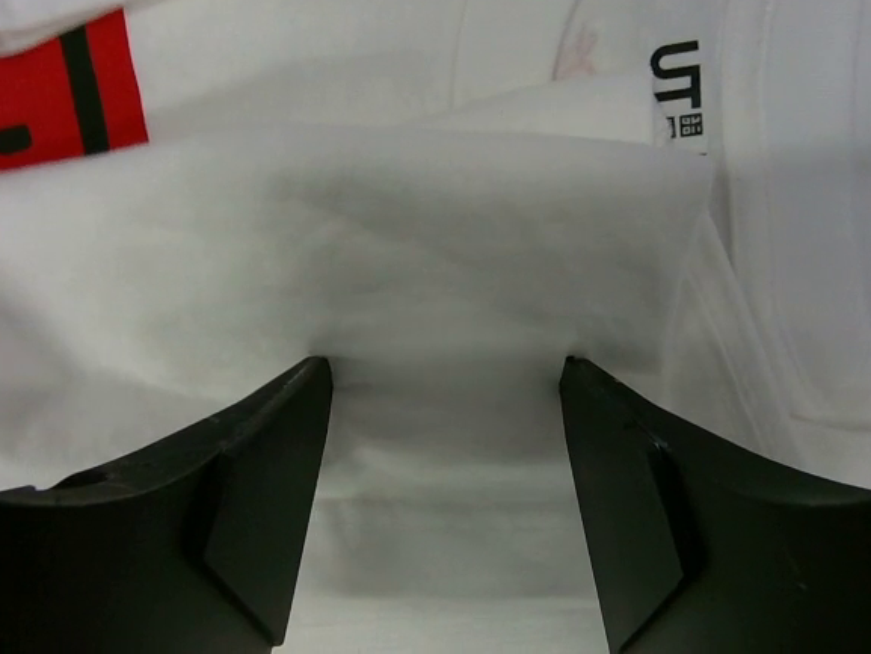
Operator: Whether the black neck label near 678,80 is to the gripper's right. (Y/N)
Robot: Y
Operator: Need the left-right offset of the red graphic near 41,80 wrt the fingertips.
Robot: About 9.4 cm to the left, I think.
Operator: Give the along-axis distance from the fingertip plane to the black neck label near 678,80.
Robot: About 4.2 cm along the axis.
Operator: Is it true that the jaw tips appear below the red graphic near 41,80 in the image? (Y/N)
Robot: Y.
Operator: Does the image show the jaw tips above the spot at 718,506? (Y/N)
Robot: Y.
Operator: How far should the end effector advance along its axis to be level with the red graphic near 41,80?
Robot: 4.4 cm more.
